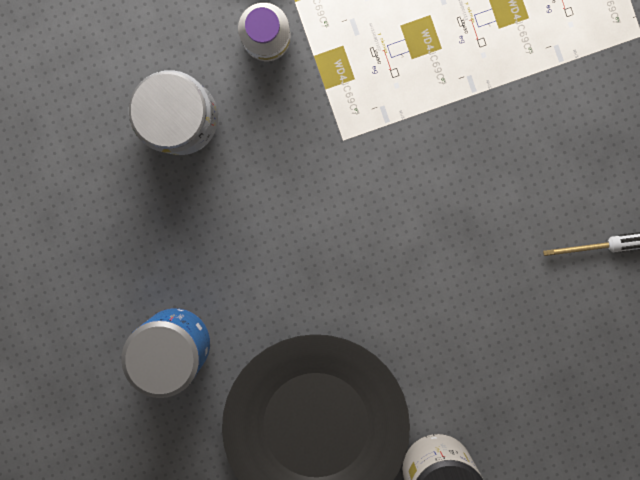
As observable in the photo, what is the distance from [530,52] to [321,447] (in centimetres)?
42.1

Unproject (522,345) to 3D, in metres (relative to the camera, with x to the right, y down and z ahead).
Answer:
(0.192, 0.100, 1.193)

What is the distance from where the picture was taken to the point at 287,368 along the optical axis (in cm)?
118.5

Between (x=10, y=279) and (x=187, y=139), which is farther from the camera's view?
(x=10, y=279)

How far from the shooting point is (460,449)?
114.3 cm

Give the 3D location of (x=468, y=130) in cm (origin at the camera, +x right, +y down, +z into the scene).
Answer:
(14.0, -10.3, 118.5)

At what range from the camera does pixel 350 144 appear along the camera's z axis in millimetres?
1185

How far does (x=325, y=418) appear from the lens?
1192 mm

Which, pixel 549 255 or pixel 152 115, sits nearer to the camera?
pixel 152 115

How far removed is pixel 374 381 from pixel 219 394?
148 millimetres

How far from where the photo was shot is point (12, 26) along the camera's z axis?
3.874 feet

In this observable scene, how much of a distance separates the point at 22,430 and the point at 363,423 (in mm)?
324

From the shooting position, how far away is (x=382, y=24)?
3.873 ft

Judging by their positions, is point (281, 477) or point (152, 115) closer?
point (152, 115)

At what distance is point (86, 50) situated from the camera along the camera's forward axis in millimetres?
1182

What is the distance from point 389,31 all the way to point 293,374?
0.335m

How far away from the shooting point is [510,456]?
119.8 centimetres
